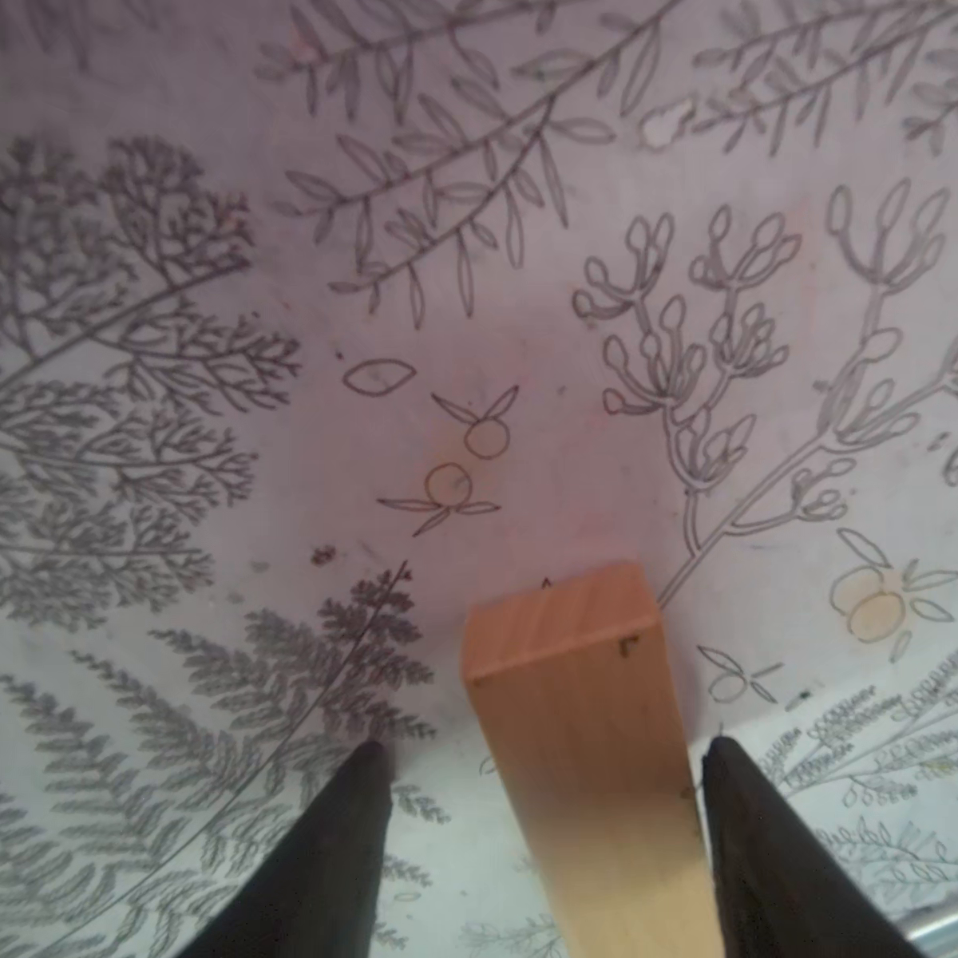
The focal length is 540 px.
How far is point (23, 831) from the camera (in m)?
0.10
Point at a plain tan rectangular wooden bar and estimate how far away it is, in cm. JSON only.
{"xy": [567, 673], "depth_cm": 7.7}
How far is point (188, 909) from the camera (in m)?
0.11
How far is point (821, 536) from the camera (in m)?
0.09
